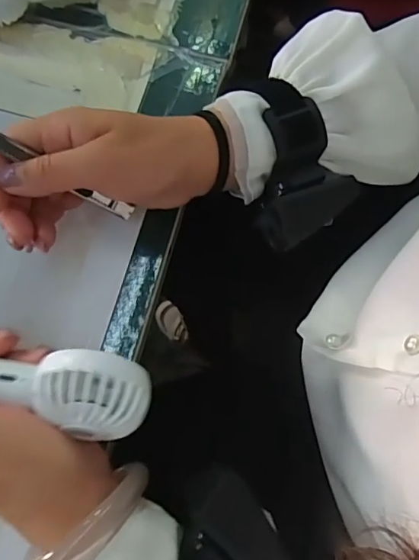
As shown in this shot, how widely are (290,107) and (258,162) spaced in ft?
0.12

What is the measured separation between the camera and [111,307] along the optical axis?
322 mm

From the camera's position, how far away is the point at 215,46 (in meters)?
0.35

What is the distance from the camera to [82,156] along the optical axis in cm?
24.5

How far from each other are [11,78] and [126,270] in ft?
0.55

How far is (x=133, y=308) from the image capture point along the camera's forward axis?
319mm

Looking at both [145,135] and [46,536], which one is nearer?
[46,536]

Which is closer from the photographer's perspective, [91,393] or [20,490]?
[20,490]

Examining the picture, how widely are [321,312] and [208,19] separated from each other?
9.04 inches

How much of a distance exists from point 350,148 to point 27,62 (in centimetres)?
23.5

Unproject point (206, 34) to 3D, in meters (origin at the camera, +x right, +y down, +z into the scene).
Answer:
(-0.002, -0.183, 0.353)

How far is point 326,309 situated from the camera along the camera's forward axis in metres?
0.33

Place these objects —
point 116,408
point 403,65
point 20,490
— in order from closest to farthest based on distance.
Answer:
point 20,490 < point 116,408 < point 403,65

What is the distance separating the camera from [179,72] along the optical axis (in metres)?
0.35

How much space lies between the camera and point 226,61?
34.8 cm

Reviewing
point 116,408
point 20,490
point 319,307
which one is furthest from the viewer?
point 319,307

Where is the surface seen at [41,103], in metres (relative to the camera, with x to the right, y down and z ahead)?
(-0.121, -0.128, 0.342)

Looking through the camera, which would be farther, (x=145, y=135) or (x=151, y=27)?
(x=151, y=27)

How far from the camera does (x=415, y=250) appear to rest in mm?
243

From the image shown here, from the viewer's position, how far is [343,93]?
0.28 meters

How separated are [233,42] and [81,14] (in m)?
0.12

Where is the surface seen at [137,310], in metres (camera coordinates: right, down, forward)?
(-0.046, 0.018, 0.318)

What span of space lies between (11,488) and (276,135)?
22.4 centimetres
